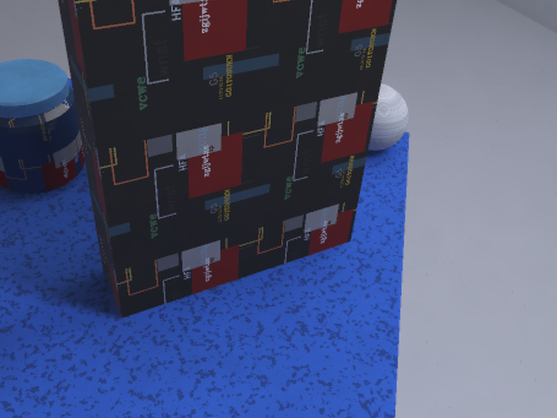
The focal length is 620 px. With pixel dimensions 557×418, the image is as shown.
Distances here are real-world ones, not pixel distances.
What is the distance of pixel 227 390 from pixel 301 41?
0.232m

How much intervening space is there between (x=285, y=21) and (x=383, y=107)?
0.247 m

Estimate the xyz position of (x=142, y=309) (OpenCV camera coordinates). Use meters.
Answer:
(-0.100, 0.074, 0.463)

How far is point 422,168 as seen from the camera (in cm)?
204.3

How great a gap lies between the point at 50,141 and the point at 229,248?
0.186m

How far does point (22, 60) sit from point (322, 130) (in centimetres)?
28.6

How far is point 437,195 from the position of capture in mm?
1943

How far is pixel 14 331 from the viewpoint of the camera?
17.52 inches

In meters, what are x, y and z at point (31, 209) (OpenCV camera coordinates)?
(-0.214, 0.000, 0.540)

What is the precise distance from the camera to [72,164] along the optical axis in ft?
1.826

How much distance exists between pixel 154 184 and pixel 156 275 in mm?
82

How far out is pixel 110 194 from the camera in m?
0.383

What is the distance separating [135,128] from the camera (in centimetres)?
36.1

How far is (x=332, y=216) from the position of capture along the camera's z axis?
1.642 ft

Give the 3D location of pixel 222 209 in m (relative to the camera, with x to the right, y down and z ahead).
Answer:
(-0.039, 0.000, 0.436)

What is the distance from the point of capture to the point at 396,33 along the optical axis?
9.153 ft

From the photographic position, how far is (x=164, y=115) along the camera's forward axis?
36.5 cm
